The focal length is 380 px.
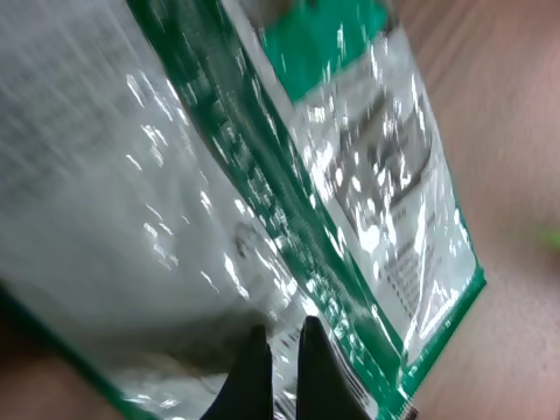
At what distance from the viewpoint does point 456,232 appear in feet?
0.541

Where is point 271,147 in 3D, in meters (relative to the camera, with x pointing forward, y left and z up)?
(0.093, 0.002, 0.015)

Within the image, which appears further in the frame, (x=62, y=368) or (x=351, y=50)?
(x=351, y=50)

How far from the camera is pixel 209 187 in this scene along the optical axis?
0.277 feet

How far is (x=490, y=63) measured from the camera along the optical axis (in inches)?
7.12

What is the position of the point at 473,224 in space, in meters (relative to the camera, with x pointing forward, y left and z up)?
(0.185, -0.094, -0.007)

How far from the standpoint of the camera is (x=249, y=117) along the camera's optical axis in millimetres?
88

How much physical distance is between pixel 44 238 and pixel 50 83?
2.7 centimetres

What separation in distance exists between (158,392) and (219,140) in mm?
60

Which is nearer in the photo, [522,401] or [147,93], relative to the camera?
[147,93]

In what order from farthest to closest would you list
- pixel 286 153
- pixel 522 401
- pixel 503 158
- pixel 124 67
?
pixel 522 401
pixel 503 158
pixel 286 153
pixel 124 67

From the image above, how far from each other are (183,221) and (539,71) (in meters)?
0.229

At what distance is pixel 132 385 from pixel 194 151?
5.5 cm

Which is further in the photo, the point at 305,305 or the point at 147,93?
the point at 305,305

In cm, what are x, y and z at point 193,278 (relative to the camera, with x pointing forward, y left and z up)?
(8.5, 1.9, -1.5)

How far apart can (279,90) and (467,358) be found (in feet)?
0.574

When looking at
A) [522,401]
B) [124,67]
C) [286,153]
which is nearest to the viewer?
[124,67]

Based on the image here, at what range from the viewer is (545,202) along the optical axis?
23.6cm

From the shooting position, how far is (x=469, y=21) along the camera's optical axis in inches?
6.58

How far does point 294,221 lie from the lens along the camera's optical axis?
0.326ft

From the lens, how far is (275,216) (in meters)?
0.096

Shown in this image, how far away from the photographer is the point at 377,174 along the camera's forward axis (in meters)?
0.123

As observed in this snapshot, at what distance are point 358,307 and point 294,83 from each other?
0.070 m
